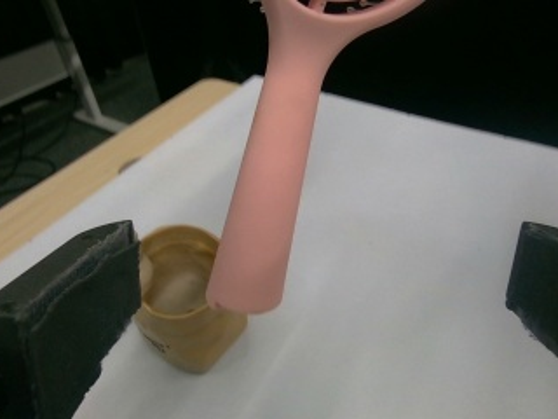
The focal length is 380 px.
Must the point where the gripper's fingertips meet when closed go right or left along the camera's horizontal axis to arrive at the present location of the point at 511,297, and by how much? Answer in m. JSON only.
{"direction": "right", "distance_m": 0.038}

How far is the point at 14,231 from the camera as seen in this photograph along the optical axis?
16.12 inches

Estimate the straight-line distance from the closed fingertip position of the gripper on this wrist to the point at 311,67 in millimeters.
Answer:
54

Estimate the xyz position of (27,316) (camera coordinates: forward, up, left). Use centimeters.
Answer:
(5.3, -1.5, 3.5)

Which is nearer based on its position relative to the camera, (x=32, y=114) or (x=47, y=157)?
(x=47, y=157)

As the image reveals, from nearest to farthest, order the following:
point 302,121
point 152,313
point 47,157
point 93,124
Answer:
1. point 302,121
2. point 152,313
3. point 47,157
4. point 93,124

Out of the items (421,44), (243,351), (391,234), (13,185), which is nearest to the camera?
(243,351)

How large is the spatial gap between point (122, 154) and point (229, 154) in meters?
0.15

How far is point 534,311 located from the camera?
0.07 m

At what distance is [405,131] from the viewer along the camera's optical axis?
1.587 feet

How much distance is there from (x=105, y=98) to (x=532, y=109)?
1.97 metres

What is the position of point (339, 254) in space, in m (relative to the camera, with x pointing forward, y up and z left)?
(0.346, -0.041, -0.055)

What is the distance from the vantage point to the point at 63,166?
159.9 centimetres

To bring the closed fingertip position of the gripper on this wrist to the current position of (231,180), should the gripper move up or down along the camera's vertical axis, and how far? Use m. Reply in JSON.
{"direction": "up", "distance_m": 0.040}

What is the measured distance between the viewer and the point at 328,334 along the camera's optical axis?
29.0cm

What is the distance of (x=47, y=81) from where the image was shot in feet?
5.34

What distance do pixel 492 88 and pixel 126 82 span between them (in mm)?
1990

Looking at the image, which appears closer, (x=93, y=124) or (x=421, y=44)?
(x=421, y=44)

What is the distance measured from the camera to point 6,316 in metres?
0.05

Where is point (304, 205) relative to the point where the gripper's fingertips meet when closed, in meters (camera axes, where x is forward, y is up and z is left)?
(0.281, 0.012, -0.014)

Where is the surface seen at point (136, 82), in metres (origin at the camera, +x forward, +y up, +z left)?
(2.134, 0.707, 0.793)

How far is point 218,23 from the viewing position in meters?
1.20

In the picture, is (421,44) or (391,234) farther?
(421,44)

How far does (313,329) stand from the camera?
0.29m

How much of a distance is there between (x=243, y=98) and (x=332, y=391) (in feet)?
1.39

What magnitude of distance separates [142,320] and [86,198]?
26.5 centimetres

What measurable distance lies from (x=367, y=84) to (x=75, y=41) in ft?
4.77
